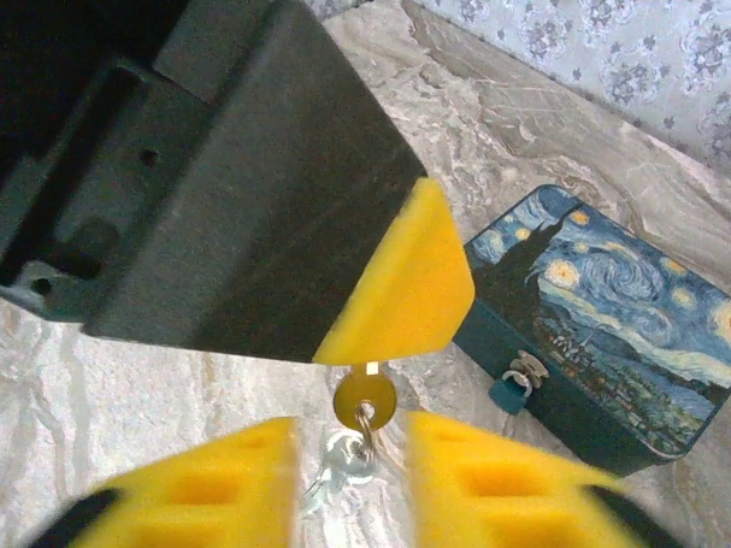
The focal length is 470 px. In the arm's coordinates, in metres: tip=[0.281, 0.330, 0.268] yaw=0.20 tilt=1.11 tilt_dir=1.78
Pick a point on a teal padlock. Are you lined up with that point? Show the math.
Teal padlock: pixel (513, 392)
Spot straight below the gripper: below the image
Offset right in the image: about 0.110 m
Offset up in the image: about 0.098 m
Image right, in the arm's axes = (cos(yaw), sin(yaw)) = (cos(0.20), sin(0.20)) = (0.980, 0.199)
Image up, in the arm's axes = (-sin(yaw), cos(yaw)) = (-0.199, 0.980)
Move = offset right * image right + offset up * image up = 0.110 * (0.980, 0.199) + 0.098 * (-0.199, 0.980) = (0.088, 0.118) m
New position = tip + move = (0.281, 0.330) + (0.088, 0.118) = (0.369, 0.448) m
Distance to move = sqrt(0.088^2 + 0.118^2) = 0.147 m
Lined up (within 0.02 m)? 0.147 >= 0.02, so no
